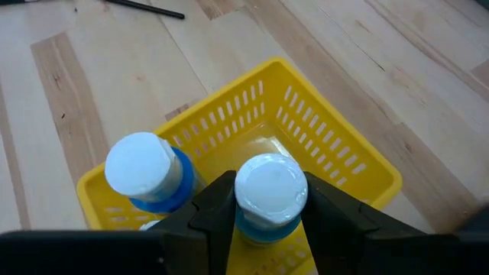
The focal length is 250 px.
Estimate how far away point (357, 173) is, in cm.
15.7
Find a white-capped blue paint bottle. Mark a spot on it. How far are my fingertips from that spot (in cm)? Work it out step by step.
Where the fingertips would meet: pixel (268, 180), depth ≈ 10.9 cm
White-capped blue paint bottle: pixel (269, 194), depth ≈ 8.6 cm
Ahead = object depth − fingertip depth = 8.6 − 10.9 = -2.3 cm
Right of the fingertips ≈ -0.2 cm
Down from the fingertips ≈ 0.1 cm
Distance = √(ahead² + right² + down²) = √((-2.3)² + (-0.2)² + 0.1²) = 2.3 cm
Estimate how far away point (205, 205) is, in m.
0.072
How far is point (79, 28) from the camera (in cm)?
26.7
